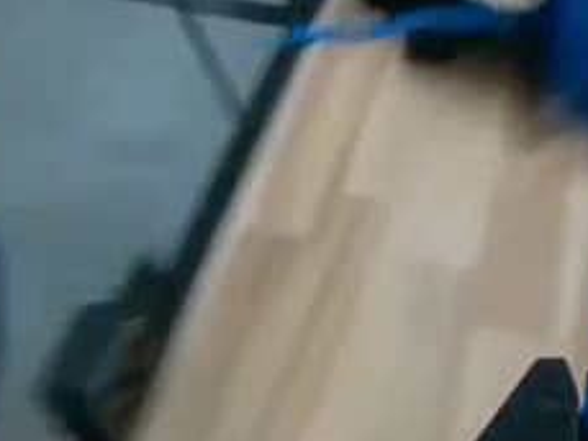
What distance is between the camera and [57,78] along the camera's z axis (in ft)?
5.664

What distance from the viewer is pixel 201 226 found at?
1.556 feet

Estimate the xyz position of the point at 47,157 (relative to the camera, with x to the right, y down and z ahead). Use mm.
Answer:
(-411, -106, 1592)

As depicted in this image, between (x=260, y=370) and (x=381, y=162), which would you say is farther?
(x=381, y=162)

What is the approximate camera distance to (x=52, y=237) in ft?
4.836

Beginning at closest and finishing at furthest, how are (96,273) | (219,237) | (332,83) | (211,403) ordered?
(211,403) < (219,237) < (332,83) < (96,273)

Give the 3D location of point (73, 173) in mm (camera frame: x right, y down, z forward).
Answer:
(-363, -79, 1561)

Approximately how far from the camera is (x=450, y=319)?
1.384 ft

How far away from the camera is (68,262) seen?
56.53 inches

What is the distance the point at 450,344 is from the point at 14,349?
1046 mm

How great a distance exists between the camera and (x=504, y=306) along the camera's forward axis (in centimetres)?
42.4

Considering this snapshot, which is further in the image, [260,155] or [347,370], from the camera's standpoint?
[260,155]

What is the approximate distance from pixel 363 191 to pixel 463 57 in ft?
0.457

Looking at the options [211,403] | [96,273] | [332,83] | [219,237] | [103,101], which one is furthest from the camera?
[103,101]

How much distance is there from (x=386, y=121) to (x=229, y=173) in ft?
0.330

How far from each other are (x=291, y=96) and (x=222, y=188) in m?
0.085

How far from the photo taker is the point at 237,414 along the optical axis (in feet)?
1.306

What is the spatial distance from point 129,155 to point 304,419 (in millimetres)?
1244

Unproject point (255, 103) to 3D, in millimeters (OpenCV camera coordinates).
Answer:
(-21, -72, 538)

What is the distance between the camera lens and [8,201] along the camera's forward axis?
1529mm

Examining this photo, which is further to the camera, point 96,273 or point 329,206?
point 96,273

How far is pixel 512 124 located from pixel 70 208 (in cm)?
111.1

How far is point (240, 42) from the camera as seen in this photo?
1776 mm
